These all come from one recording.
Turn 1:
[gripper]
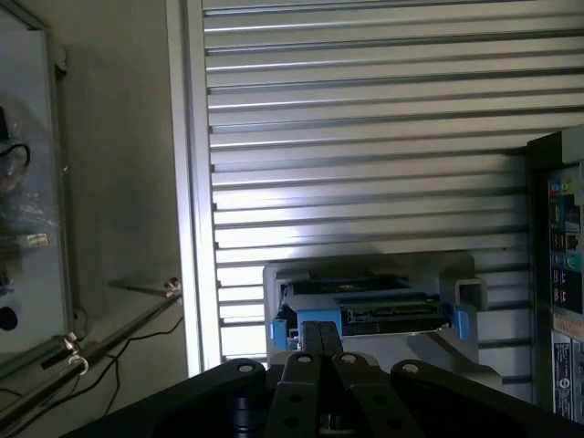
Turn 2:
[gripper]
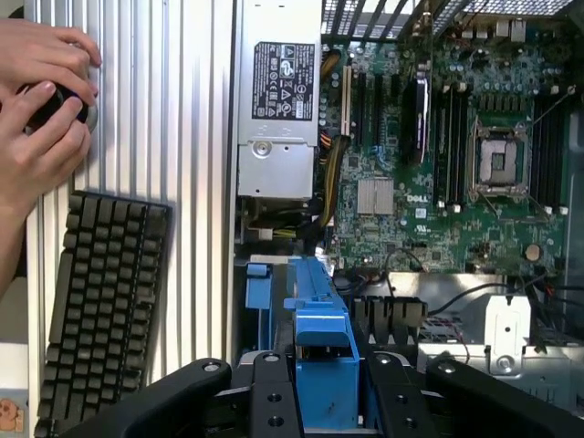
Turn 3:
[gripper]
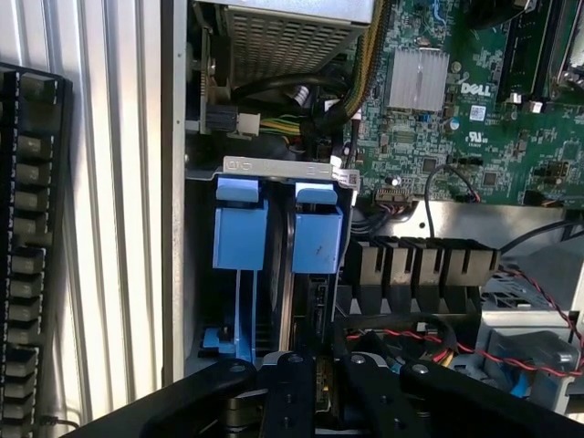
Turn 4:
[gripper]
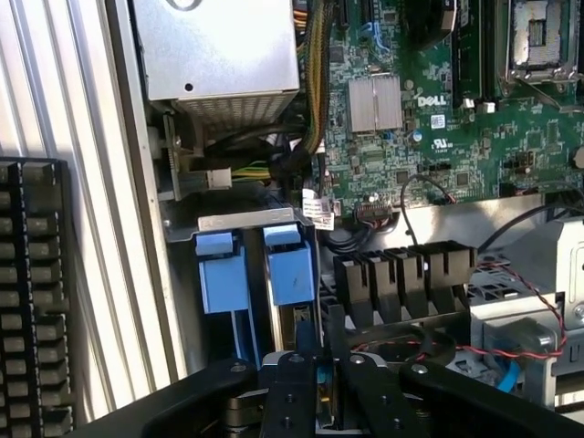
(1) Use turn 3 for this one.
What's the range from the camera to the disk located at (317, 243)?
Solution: 0.155 m
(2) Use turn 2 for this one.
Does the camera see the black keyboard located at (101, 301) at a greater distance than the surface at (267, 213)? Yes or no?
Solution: Yes
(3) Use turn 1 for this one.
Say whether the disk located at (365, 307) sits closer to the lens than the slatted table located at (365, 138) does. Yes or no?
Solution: Yes
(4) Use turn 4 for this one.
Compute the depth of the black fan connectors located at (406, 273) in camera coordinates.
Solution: 0.253 m
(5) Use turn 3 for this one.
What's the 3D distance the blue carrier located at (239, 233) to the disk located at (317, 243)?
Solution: 0.033 m
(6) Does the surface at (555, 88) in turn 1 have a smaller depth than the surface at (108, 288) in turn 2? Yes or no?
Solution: Yes
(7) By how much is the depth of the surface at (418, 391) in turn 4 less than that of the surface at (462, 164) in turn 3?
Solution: 0.203 m
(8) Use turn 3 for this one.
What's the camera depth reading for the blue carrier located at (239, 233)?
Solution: 0.149 m
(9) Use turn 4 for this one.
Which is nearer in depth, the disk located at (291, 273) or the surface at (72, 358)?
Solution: The disk located at (291, 273)
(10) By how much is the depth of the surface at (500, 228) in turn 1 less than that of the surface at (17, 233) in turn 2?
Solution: 0.090 m
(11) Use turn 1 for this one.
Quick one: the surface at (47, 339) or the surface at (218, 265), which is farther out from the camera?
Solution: The surface at (47, 339)
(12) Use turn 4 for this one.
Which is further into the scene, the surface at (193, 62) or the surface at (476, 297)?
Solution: The surface at (476, 297)
